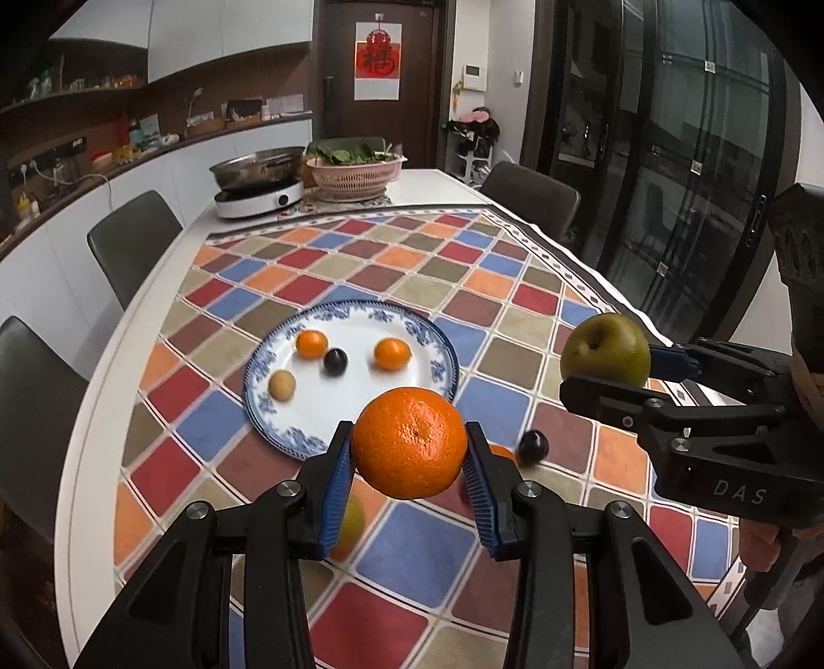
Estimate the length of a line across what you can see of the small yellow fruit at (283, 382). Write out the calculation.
Actual size ≈ 3.1 cm
Endpoints: (277, 401), (287, 370)
Size in pixels = √((287 - 277)² + (401 - 370)²) = 33 px
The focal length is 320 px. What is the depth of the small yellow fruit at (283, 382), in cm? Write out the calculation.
Depth = focal length × actual size / size in pixels = 320 × 3.1 / 33 = 30.1 cm
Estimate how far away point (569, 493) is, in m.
0.229
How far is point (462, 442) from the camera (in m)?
0.104
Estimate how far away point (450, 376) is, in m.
0.306
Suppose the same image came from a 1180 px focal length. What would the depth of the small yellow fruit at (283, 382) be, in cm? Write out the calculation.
Depth = focal length × actual size / size in pixels = 1180 × 3.1 / 33 = 110.8 cm
